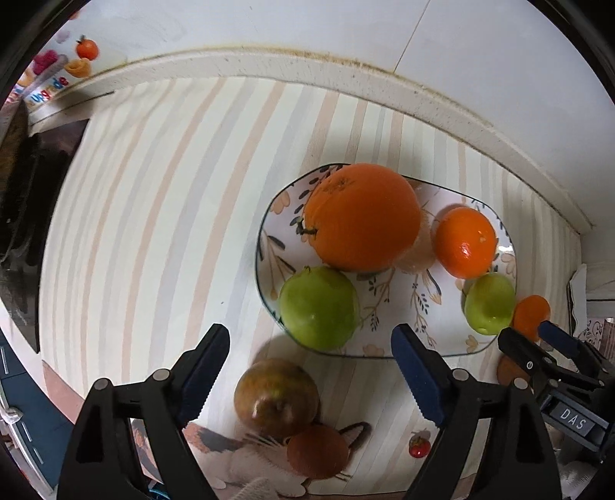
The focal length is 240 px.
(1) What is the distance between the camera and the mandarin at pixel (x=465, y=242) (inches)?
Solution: 6.4
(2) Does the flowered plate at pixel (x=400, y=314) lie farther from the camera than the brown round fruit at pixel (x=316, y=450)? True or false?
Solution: true
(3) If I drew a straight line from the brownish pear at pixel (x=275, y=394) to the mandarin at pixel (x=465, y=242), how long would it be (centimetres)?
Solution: 18.6
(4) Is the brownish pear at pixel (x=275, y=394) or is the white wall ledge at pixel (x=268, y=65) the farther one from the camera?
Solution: white wall ledge
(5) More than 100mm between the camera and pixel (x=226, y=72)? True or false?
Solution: true
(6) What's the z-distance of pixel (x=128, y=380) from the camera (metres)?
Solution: 0.180
